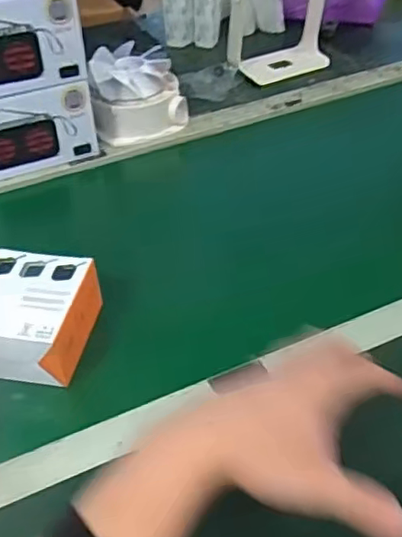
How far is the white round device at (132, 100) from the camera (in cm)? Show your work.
Opposite edges: (128, 41), (146, 142)
True span ≈ 14.3 cm
Span in the image = √((146 − 128)² + (142 − 41)²) = 103 px
Focal length ≈ 590 px
Distance from the camera = focal length × true span ÷ span in the image = 590 × 14.3 ÷ 103 = 81.9 cm
